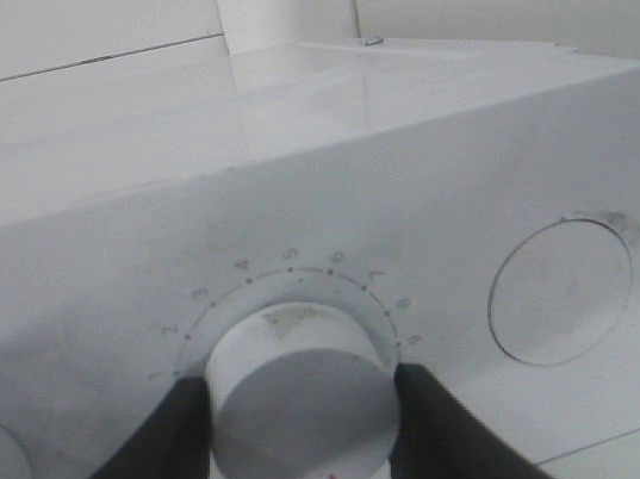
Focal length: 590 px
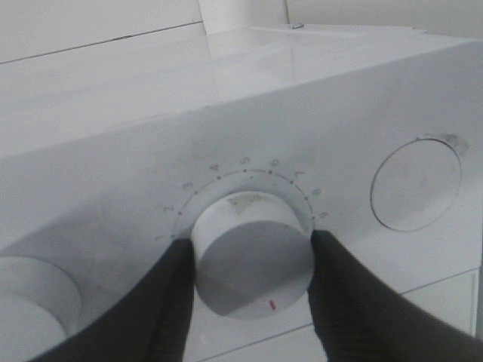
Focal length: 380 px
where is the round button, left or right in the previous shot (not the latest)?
right

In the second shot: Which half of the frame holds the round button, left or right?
right

